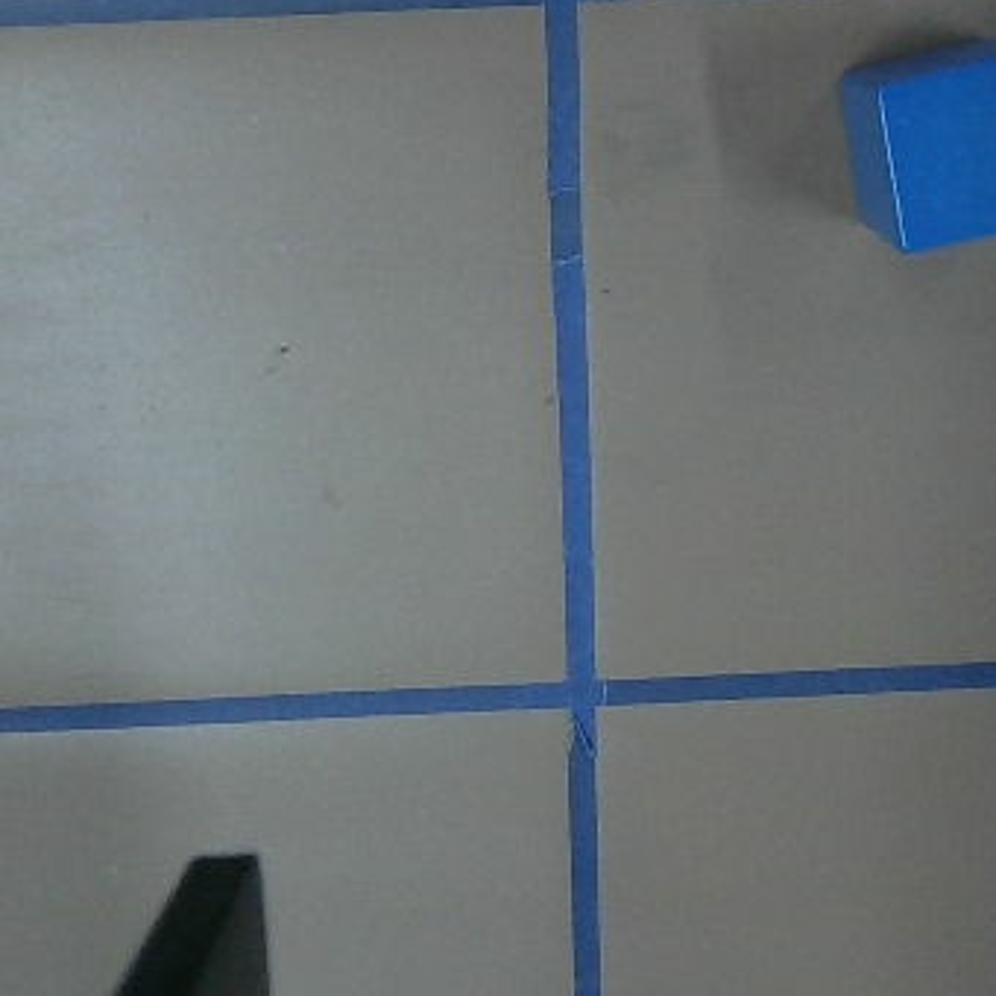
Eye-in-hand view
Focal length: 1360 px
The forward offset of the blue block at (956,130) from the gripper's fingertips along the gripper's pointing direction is 23 cm.
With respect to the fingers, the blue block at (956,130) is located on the right.
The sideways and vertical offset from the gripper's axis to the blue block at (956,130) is 9 cm right and 10 cm up.
